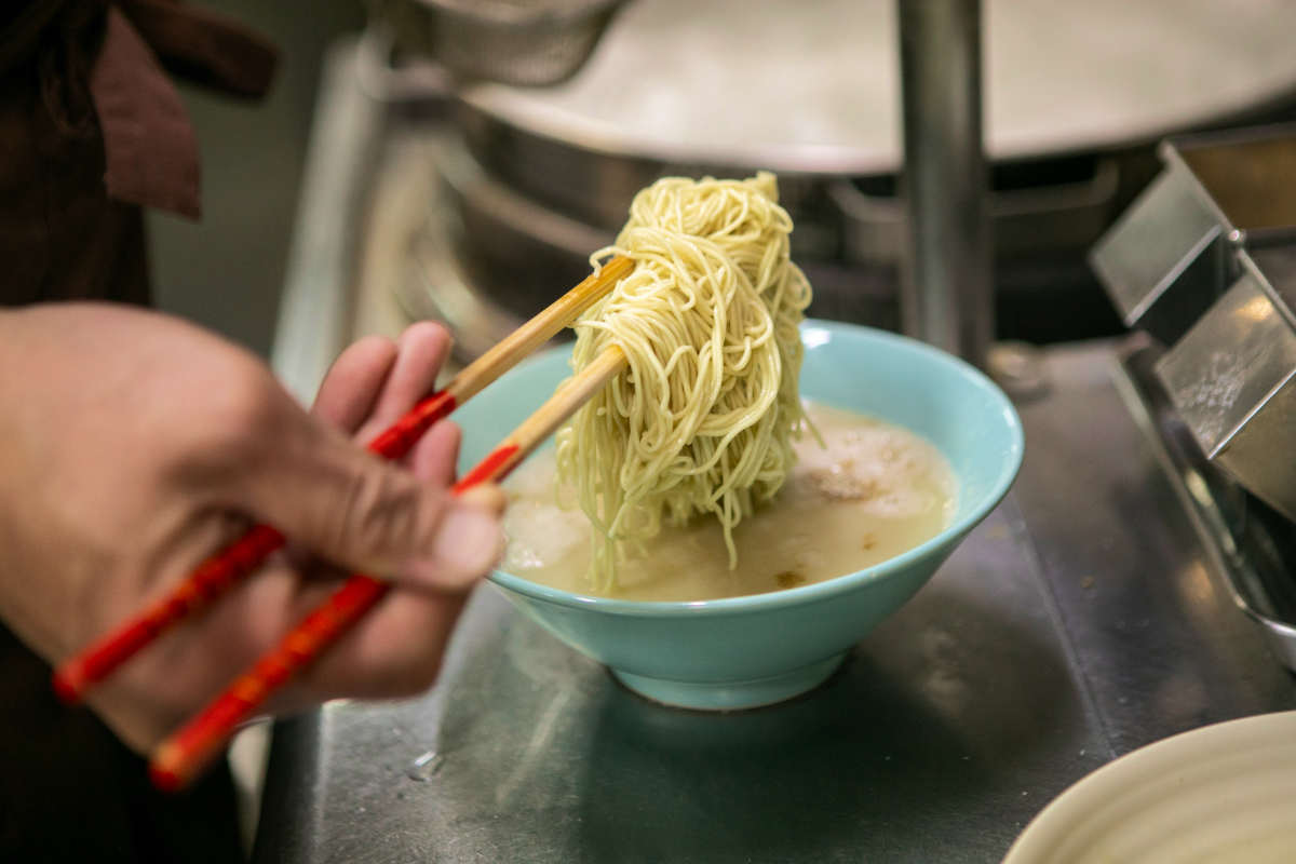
How long is the bowl foot please in cm? Round it. Number only.
=> 8
Longest side of the bowl rim — how long in cm? Round it. Number only.
=> 17
